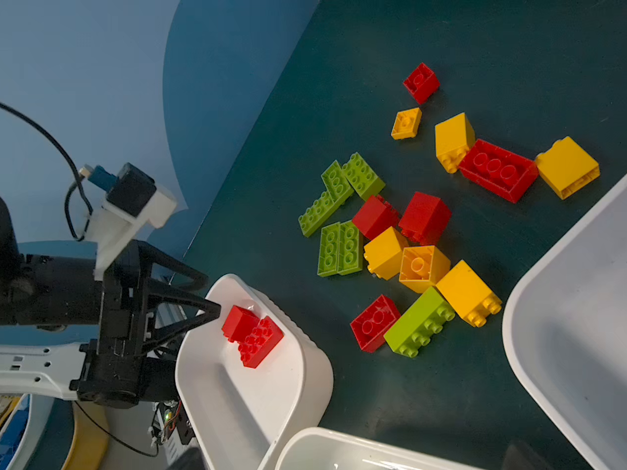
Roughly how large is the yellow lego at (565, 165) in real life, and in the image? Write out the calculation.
Real size ≈ 4.0 cm
Opposite edges: (551, 147), (581, 186)
Size in pixels = √((581 − 551)² + (186 − 147)²) = 49 px
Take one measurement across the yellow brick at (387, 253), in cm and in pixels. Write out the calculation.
Real size ≈ 4.9 cm
Opposite edges: (368, 269), (406, 239)
Size in pixels = √((406 − 368)² + (269 − 239)²) = 48 px
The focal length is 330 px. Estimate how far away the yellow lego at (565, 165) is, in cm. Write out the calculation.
Depth = focal length × real size ÷ size in pixels = 330 × 4.0 ÷ 49 = 26.9 cm
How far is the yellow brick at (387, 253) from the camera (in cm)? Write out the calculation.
Depth = focal length × real size ÷ size in pixels = 330 × 4.9 ÷ 48 = 33.7 cm
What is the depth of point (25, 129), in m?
0.565
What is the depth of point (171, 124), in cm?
66.9
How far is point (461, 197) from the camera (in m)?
0.343
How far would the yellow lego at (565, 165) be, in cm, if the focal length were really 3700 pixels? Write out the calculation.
Depth = focal length × real size ÷ size in pixels = 3700 × 4.0 ÷ 49 = 302.0 cm
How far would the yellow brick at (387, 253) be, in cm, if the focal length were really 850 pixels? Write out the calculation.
Depth = focal length × real size ÷ size in pixels = 850 × 4.9 ÷ 48 = 86.8 cm
